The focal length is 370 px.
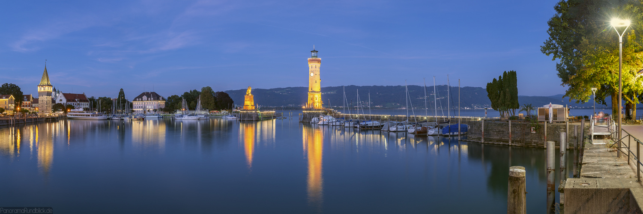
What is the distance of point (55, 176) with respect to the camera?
801 inches

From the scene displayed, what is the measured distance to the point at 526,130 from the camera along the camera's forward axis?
27.1 metres

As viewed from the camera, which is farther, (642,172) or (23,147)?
(23,147)

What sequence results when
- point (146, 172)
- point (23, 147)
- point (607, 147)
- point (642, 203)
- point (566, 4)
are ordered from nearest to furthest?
point (642, 203), point (607, 147), point (146, 172), point (566, 4), point (23, 147)

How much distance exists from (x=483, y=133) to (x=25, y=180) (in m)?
30.8

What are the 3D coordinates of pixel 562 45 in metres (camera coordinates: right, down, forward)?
(17.29, -4.41, 26.53)

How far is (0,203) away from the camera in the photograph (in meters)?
14.9

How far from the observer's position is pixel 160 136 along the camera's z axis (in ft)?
151

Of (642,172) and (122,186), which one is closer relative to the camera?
(642,172)

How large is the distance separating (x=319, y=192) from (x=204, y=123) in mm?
62478

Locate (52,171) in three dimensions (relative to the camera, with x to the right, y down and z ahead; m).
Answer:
(-15.87, 3.82, 21.80)

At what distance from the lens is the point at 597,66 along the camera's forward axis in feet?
68.9

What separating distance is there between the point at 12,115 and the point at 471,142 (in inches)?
3487

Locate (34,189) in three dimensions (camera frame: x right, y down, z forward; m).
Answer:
(-13.50, 3.87, 17.39)

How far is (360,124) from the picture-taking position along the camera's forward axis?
52.9 meters

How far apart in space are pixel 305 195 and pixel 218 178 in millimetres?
6275

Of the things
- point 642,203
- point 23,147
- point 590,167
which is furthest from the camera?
point 23,147

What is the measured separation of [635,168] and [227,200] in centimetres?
1377

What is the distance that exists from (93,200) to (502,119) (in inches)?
1292

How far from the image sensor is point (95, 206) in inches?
581

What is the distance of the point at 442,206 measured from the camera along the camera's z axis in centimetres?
1488

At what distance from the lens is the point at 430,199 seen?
16.0 metres
